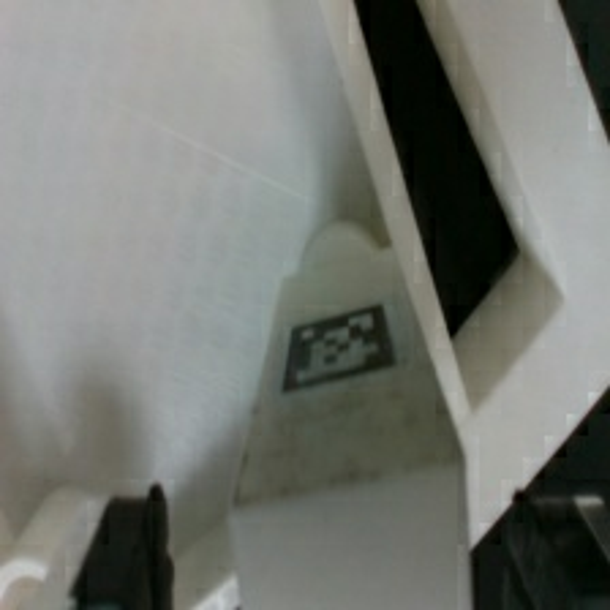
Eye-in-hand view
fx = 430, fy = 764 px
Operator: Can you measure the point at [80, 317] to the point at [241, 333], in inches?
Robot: 2.2
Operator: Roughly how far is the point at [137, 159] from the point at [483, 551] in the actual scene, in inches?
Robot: 5.6
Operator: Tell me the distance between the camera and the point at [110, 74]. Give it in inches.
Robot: 5.3
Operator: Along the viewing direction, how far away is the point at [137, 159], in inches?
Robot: 5.4
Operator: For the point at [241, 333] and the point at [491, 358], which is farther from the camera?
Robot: point at [241, 333]
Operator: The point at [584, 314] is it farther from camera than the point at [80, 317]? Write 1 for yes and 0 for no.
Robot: 0
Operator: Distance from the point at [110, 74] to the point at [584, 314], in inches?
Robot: 5.6
